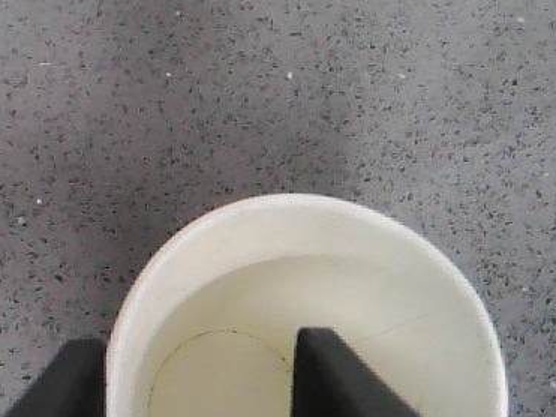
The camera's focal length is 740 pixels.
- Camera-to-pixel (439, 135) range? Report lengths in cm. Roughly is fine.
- 35 cm
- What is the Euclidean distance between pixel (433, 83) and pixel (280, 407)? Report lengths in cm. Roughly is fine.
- 17 cm
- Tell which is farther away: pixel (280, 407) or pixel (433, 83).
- pixel (433, 83)
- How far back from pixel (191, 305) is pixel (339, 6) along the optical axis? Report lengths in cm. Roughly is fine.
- 13 cm
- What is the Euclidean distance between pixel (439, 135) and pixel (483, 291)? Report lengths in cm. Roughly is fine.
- 7 cm
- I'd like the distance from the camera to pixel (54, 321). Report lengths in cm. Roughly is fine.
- 28 cm
